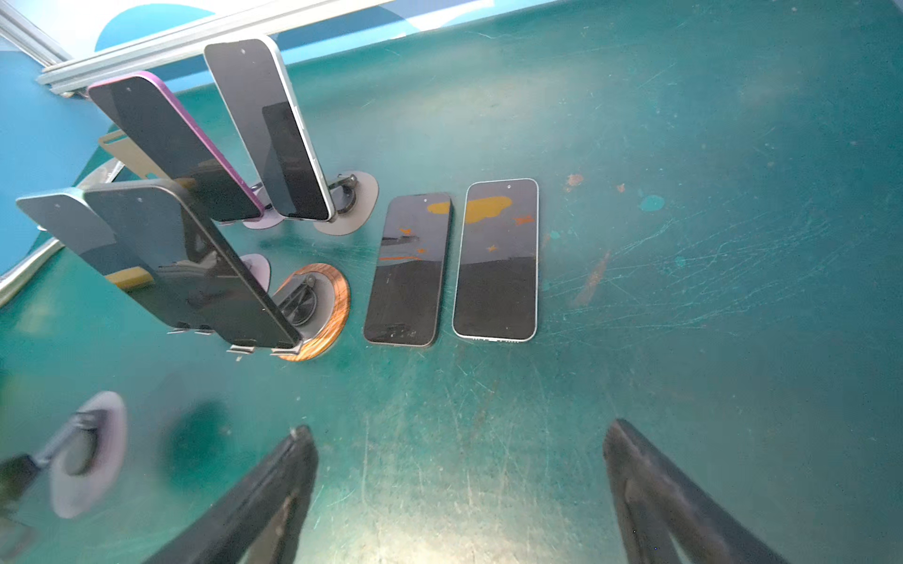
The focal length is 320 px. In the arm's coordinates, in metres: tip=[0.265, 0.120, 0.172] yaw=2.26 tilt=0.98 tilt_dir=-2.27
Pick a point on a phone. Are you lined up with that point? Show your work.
Phone: pixel (195, 263)
Going straight down, the gripper lands at: (507, 437)
Error right in the image: about -0.182 m
Error up in the image: about 0.095 m
Image right, in the arm's axes = (cos(yaw), sin(yaw)) = (cos(2.26), sin(2.26)) = (-0.636, 0.772)
Image up, in the arm's axes = (-sin(yaw), cos(yaw)) = (-0.772, -0.636)
Move = error right * image right + error up * image up = -0.182 * (-0.636, 0.772) + 0.095 * (-0.772, -0.636) = (0.042, -0.201) m
Goal = tip + move = (0.265, 0.120) + (0.042, -0.201) = (0.307, -0.081) m
Distance to move = sqrt(0.042^2 + (-0.201)^2) = 0.205 m
Lined up (within 0.02 m)? 0.205 >= 0.02, so no
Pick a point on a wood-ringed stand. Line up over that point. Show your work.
Wood-ringed stand: pixel (342, 302)
Going straight down, the gripper lands at: (507, 437)
Error right in the image: about -0.150 m
Error up in the image: about 0.111 m
Image right, in the arm's axes = (cos(yaw), sin(yaw)) = (cos(2.26), sin(2.26)) = (-0.636, 0.772)
Image up, in the arm's axes = (-sin(yaw), cos(yaw)) = (-0.772, -0.636)
Move = error right * image right + error up * image up = -0.150 * (-0.636, 0.772) + 0.111 * (-0.772, -0.636) = (0.010, -0.186) m
Goal = tip + move = (0.265, 0.120) + (0.010, -0.186) = (0.275, -0.066) m
Distance to move = sqrt(0.010^2 + (-0.186)^2) = 0.186 m
Lined up to begin with (within 0.02 m)? 0.186 >= 0.02, so no
